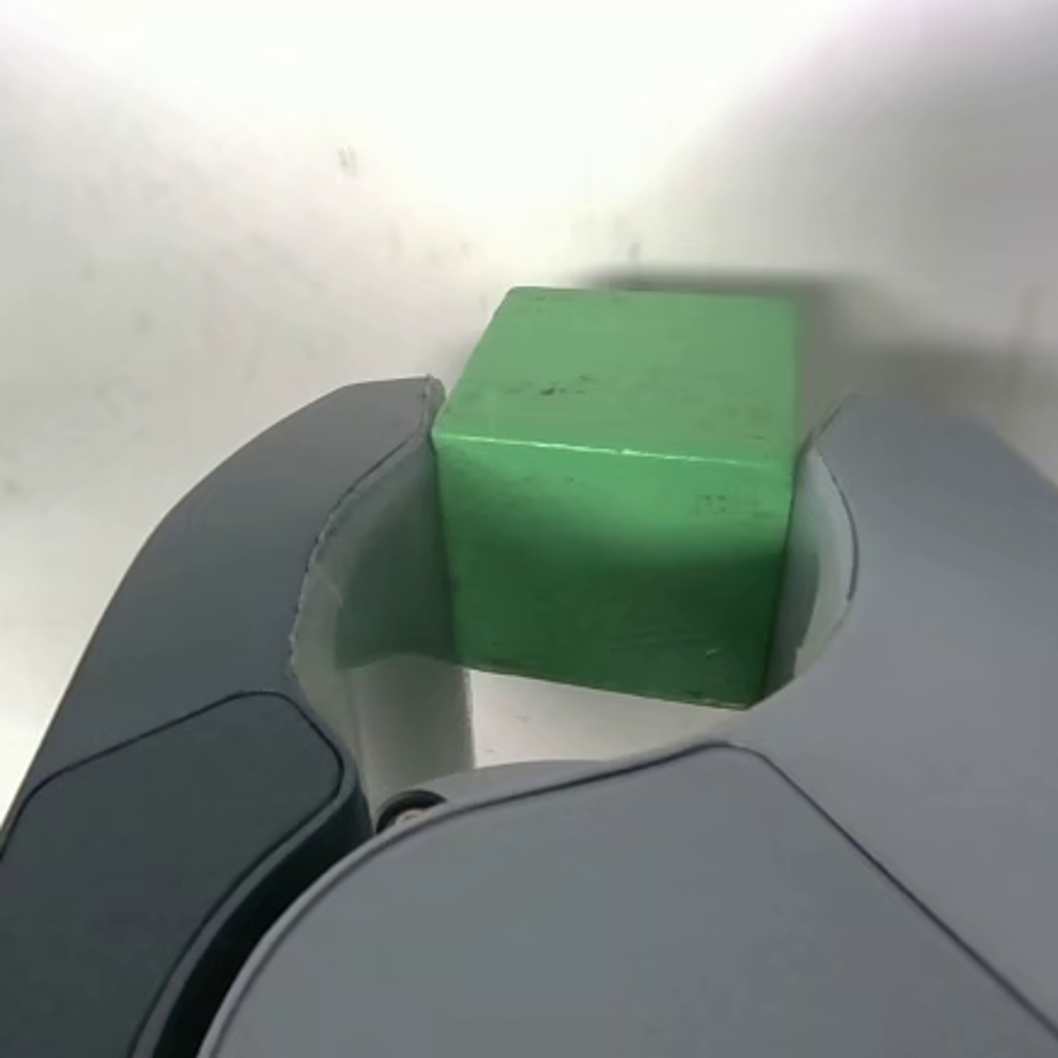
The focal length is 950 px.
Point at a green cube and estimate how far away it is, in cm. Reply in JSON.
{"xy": [619, 488], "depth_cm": 10.2}
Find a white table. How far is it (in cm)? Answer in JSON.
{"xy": [42, 185], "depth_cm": 18.7}
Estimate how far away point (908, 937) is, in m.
0.05
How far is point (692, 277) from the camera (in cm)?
16.2
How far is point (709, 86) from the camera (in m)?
0.14
